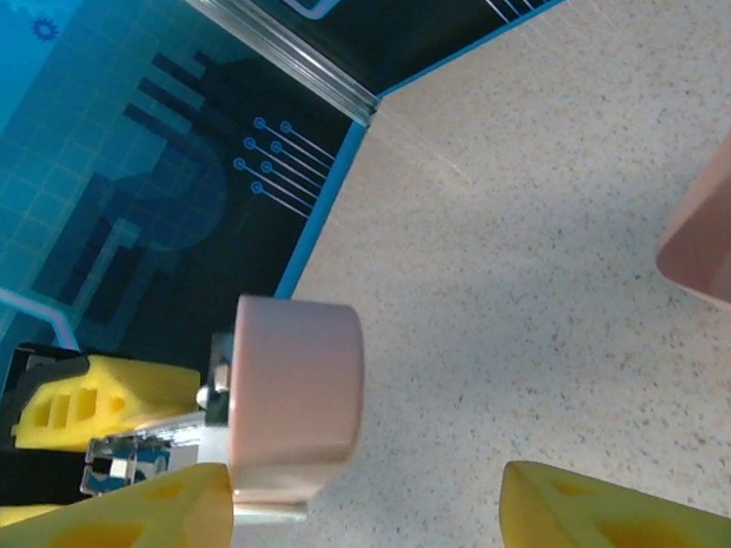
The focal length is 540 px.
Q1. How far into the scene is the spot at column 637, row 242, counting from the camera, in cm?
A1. It's about 33.8 cm away.

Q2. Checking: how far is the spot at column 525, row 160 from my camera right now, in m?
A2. Looks like 0.470 m.

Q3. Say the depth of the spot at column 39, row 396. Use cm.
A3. Maybe 16.7 cm.

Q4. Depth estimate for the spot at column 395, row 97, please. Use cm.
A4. About 78.9 cm.

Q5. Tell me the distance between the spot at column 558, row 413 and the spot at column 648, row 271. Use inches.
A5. Close to 3.9 in.

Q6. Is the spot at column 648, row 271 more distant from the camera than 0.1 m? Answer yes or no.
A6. Yes

